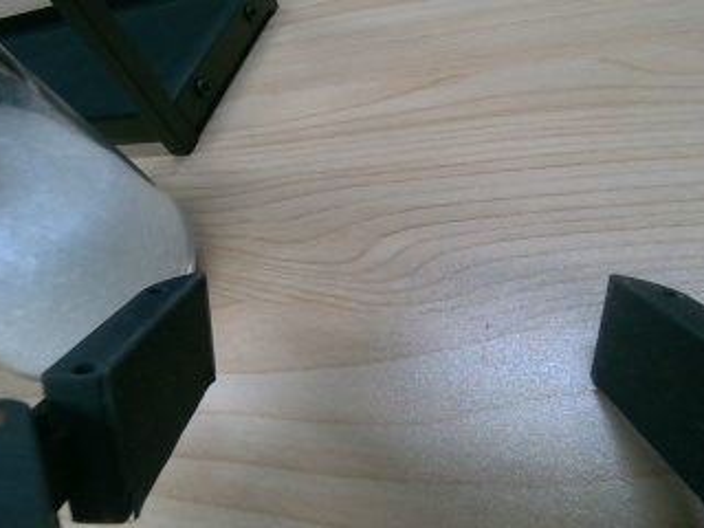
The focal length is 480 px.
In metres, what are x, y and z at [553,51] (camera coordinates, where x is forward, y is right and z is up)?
(0.188, 0.080, 0.085)

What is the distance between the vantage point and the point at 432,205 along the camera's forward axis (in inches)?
6.43

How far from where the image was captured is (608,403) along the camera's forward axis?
11.4cm

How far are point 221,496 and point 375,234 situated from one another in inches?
3.60

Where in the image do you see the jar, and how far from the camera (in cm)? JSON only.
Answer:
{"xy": [5, 240], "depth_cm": 11.1}

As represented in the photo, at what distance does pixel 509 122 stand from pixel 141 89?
141 mm

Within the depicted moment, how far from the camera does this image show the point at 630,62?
174mm

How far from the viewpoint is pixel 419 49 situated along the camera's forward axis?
0.698 feet

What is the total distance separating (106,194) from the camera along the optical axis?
0.13 metres

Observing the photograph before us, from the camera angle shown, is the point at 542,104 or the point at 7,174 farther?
the point at 542,104

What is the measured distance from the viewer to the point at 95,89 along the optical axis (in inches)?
9.14

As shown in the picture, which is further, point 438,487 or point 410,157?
point 410,157

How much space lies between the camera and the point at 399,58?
0.700 feet

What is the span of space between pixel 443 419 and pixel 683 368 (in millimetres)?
64

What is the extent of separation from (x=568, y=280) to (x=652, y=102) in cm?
7.8

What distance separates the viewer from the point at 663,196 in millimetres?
140

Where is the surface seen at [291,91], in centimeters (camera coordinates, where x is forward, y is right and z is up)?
(22.4, -2.8, 8.1)
